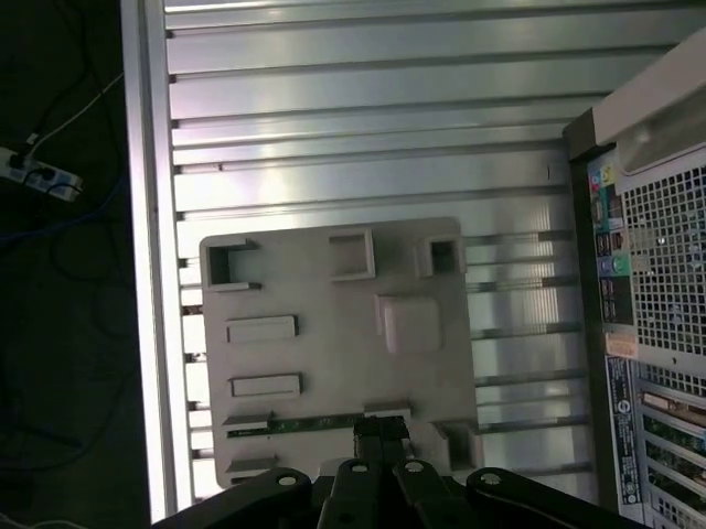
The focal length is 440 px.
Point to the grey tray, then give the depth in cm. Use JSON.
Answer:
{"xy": [330, 352], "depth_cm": 35.7}

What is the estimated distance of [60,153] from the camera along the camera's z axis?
1189 mm

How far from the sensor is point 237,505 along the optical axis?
98 mm

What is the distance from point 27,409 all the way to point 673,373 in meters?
1.422

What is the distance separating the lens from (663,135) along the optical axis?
10.79 inches

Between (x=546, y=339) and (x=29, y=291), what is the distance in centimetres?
131.0

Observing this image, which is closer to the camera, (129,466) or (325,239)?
(325,239)

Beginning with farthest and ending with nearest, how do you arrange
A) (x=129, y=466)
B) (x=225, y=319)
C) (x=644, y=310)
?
(x=129, y=466)
(x=225, y=319)
(x=644, y=310)

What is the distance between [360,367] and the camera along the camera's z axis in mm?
358

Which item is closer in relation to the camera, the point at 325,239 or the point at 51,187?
the point at 325,239

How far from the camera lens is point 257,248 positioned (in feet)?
1.184

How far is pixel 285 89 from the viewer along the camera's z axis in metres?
0.373

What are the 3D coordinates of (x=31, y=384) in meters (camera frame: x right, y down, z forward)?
(-0.859, 0.304, 1.161)

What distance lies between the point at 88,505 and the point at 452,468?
123.8 centimetres

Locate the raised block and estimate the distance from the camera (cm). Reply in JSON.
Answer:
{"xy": [452, 441], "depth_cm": 34.4}

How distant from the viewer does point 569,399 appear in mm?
368

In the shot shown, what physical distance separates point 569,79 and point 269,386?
36.5 cm

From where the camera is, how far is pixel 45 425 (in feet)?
3.799

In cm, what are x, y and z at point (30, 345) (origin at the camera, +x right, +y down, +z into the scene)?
(-86.5, 20.1, 116.5)
